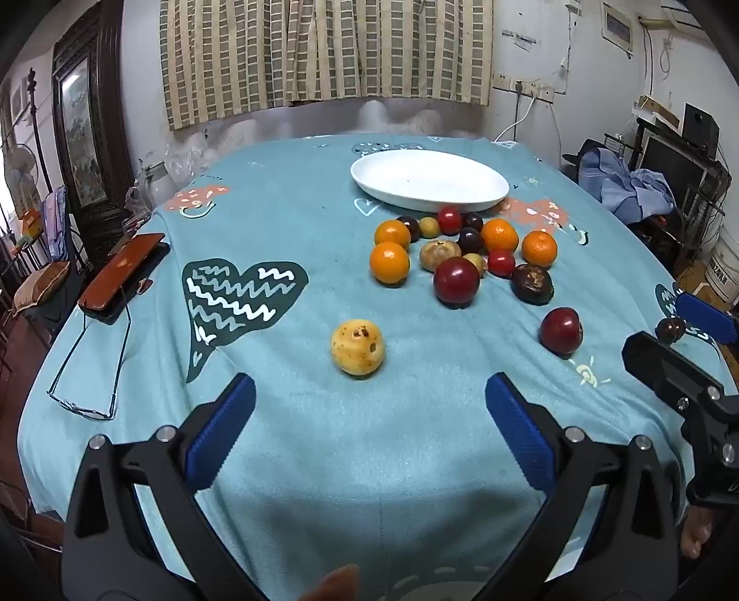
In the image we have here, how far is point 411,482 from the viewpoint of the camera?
137 mm

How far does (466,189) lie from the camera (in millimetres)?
439

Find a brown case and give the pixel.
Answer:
[123,275]

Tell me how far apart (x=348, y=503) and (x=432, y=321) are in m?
0.156

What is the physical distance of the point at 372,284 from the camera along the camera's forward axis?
0.887 feet

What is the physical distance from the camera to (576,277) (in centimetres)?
27.1

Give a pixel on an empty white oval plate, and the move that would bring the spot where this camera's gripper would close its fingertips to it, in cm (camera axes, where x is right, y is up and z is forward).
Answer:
[430,180], offset (10.7, 23.1, 32.9)

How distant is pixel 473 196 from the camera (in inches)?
16.47

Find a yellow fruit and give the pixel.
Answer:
(357, 347)

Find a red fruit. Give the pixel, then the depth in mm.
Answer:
[561, 331], 186 mm

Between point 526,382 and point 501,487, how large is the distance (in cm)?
7.9

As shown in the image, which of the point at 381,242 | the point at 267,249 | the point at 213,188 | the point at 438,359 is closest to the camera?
the point at 438,359

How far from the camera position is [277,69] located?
802 millimetres

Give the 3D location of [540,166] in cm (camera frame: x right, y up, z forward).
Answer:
(42.7, 31.8, 56.1)

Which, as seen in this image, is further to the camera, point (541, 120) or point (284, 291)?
point (541, 120)

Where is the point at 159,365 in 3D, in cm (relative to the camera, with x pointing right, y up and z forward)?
(-18.3, -6.2, 19.1)

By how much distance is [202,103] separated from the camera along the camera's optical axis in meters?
0.871

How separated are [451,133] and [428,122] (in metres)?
0.119

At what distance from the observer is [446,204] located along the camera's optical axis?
0.333 metres

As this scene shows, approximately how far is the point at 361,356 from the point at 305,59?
3.757 ft

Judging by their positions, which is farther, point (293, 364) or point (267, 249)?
point (267, 249)
